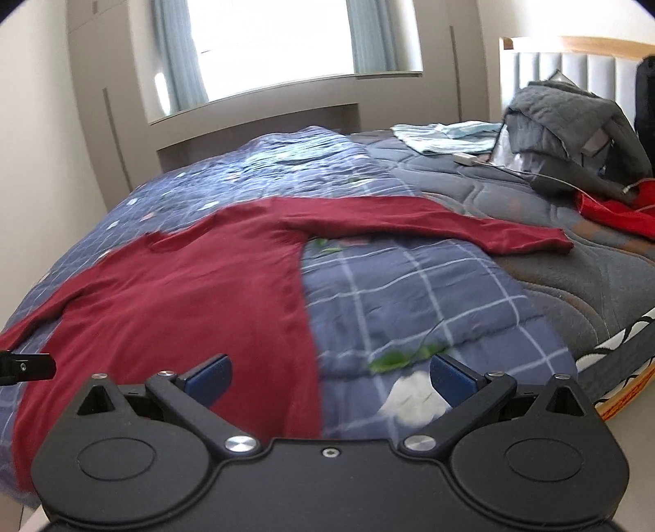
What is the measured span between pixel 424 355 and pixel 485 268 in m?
0.118

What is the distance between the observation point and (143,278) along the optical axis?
0.402 metres

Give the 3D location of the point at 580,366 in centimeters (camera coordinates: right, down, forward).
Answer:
(22.5, 7.6, 20.2)

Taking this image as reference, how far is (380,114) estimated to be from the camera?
174.7cm

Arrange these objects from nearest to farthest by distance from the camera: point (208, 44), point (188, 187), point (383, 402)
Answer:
point (383, 402) < point (188, 187) < point (208, 44)

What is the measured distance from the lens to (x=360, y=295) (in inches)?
11.17

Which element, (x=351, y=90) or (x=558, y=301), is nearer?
(x=558, y=301)

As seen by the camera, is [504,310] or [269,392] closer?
[269,392]

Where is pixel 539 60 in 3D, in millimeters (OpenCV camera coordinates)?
(990, -1057, 907)

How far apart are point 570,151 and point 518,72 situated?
118.4 cm

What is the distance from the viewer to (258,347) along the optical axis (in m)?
0.237

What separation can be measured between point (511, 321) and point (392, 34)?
2489 mm

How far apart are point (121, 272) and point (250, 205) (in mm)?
257

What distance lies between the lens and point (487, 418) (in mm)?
67

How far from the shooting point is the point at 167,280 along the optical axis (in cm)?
36.4

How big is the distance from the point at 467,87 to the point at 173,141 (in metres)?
2.022

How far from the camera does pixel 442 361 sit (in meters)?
0.120

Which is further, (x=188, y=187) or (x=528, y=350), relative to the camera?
(x=188, y=187)

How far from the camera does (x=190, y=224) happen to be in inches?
23.10

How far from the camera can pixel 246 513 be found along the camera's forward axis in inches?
1.46

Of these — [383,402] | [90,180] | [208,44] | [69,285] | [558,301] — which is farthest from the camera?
[208,44]

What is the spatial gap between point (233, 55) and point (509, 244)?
2454mm

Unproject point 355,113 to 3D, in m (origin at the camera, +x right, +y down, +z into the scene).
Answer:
(0.150, -1.075, 1.746)
